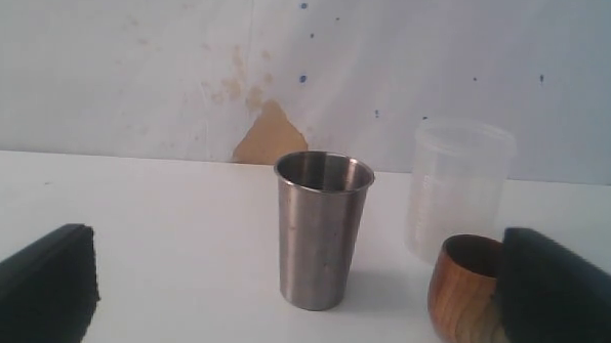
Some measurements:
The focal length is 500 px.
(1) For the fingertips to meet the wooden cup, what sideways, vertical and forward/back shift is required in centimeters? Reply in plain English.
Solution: 13.2 cm right, 18.7 cm down and 21.8 cm forward.
